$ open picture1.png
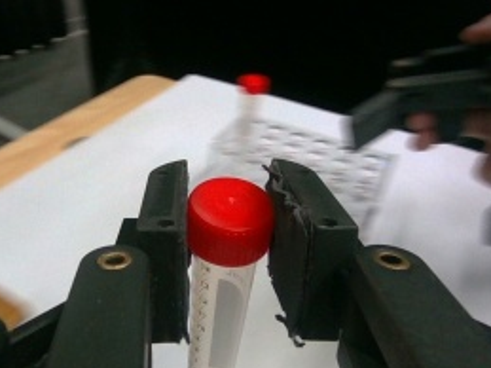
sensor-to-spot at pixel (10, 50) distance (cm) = 210
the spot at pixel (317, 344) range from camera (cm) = 31
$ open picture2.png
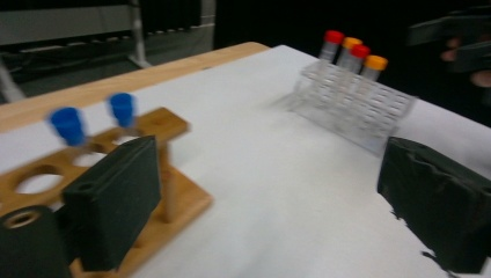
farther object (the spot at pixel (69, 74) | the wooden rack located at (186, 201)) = spot at pixel (69, 74)
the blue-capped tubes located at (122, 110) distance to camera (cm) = 16
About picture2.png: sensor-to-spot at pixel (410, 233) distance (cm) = 26
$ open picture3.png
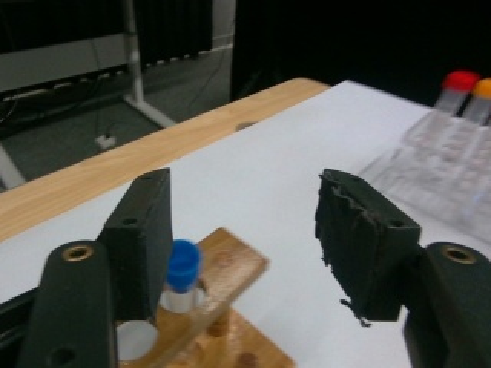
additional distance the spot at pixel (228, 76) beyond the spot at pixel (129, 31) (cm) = 74
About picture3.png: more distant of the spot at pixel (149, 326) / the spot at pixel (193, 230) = spot at pixel (193, 230)
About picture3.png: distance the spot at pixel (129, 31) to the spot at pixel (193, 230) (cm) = 152
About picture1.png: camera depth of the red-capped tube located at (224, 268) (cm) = 9
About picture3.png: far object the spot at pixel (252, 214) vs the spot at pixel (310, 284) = spot at pixel (252, 214)
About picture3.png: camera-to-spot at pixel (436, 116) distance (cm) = 33
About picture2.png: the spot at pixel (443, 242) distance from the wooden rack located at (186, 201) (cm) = 20
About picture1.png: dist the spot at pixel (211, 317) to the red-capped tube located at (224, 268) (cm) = 2
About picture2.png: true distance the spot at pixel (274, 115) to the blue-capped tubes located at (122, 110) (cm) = 27
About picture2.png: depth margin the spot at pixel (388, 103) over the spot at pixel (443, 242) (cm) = 27
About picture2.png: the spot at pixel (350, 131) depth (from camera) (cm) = 37
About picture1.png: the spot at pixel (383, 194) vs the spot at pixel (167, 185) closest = spot at pixel (167, 185)
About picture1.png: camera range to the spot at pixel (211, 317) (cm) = 10
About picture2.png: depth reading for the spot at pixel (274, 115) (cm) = 40
